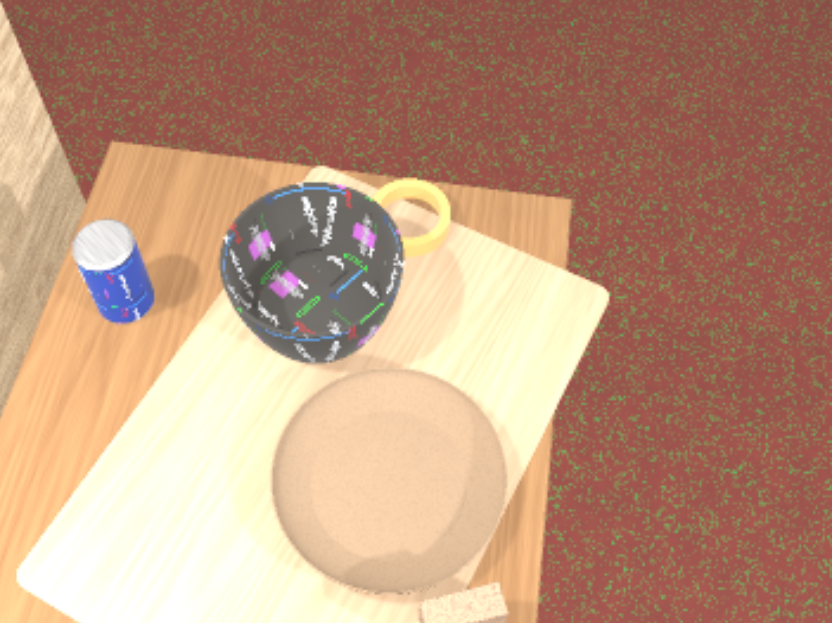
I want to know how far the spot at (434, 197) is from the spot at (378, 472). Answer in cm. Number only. 35
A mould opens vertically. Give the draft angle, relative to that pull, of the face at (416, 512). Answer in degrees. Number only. 90
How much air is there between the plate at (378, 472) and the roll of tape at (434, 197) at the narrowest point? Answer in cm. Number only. 16
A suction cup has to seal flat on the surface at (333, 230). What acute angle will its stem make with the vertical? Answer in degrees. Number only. 74
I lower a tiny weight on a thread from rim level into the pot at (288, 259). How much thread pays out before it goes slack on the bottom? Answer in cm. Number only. 11
